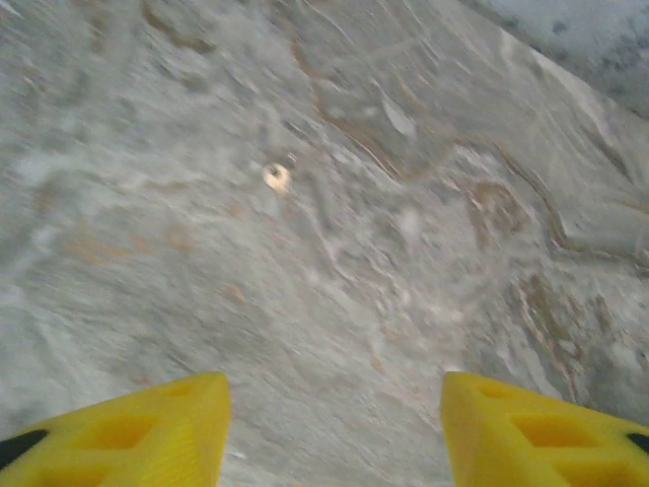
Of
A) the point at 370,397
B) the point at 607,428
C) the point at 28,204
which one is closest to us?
the point at 607,428

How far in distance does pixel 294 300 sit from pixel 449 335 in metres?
0.108

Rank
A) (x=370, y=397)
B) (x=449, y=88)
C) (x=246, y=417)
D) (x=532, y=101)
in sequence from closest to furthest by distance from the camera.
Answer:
(x=246, y=417), (x=370, y=397), (x=449, y=88), (x=532, y=101)

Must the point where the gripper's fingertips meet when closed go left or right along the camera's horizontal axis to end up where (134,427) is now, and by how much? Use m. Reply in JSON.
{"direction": "left", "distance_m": 0.037}

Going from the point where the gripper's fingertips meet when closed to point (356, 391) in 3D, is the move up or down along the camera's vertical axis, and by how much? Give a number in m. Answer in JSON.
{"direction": "down", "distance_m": 0.054}

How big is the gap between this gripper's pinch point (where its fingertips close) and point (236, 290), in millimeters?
138

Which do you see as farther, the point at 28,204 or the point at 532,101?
the point at 532,101

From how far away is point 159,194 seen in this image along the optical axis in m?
0.210

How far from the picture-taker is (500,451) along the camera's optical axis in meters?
0.061

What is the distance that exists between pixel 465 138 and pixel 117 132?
0.712 feet

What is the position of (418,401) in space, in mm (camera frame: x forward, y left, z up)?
(252, -57, -100)

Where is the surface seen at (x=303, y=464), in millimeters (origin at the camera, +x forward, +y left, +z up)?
(227, 15, -126)

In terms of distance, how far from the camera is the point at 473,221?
27.3 centimetres

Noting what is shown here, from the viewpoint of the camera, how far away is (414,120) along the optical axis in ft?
0.860

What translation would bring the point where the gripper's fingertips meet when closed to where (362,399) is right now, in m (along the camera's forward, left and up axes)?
(0.148, -0.019, -0.059)

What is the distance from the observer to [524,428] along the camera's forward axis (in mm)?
70

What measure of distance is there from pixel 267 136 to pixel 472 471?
199mm

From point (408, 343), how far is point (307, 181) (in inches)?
4.70

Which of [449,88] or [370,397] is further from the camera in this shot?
[449,88]

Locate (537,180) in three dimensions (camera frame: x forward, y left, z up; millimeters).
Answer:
(293, -155, 47)

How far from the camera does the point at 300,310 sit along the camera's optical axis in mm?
231

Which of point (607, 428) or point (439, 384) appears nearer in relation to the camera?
point (607, 428)

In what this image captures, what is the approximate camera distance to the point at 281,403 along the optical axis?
0.225 meters

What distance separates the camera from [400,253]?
0.833 feet

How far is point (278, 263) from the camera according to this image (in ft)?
0.751

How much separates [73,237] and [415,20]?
9.73 inches

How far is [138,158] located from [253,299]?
0.317 feet
